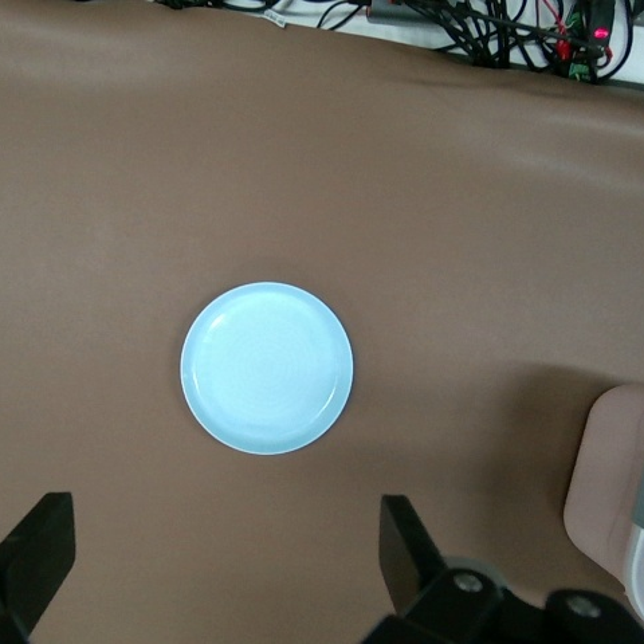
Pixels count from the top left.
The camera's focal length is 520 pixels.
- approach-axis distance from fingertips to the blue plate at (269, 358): 41.1 cm
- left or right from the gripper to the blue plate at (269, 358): right
